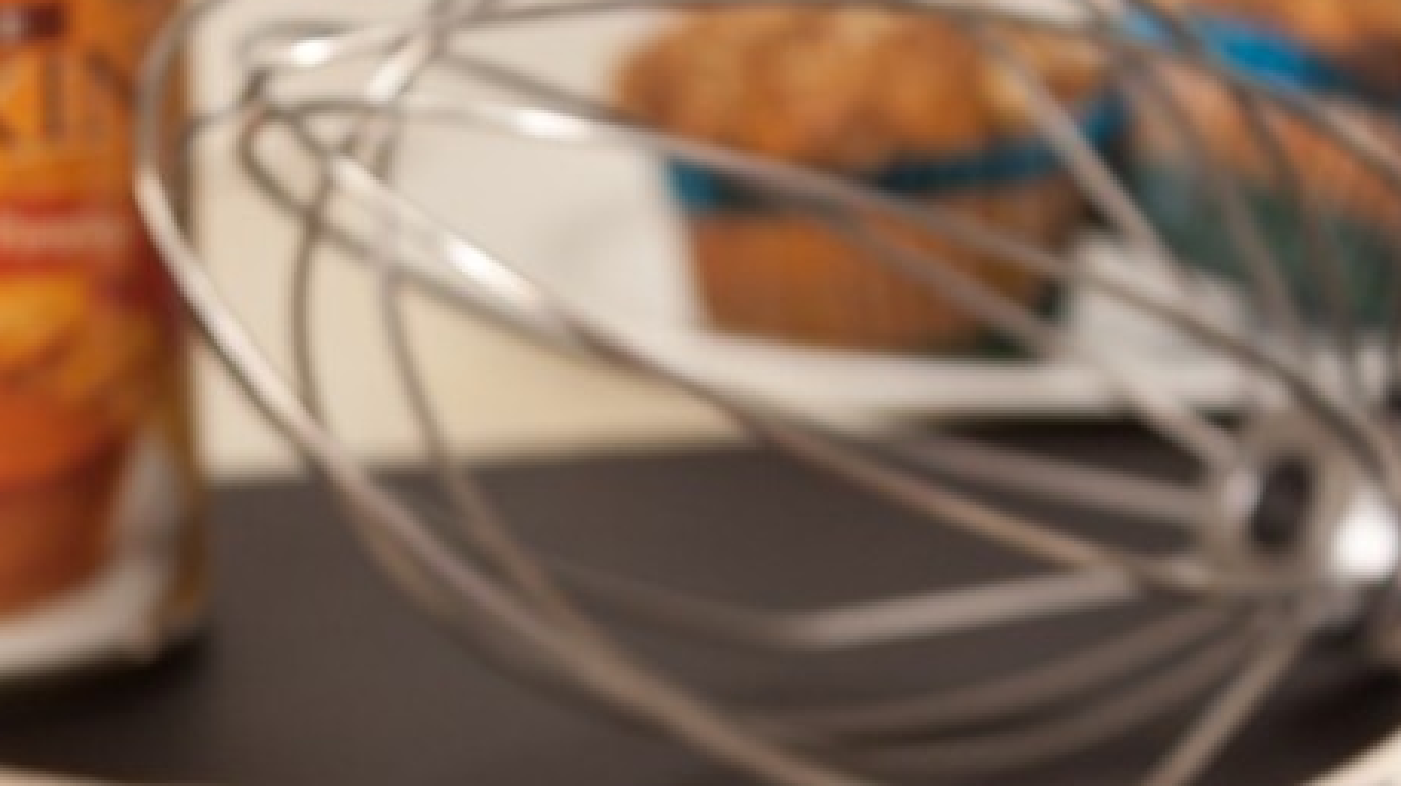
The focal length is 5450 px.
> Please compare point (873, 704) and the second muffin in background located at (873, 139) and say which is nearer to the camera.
point (873, 704)
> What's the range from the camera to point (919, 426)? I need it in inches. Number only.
32.9
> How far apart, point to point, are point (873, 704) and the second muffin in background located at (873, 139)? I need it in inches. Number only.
6.5
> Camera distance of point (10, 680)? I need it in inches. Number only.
26.6
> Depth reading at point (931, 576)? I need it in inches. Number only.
30.1
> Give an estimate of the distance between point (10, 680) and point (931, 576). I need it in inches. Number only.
6.0
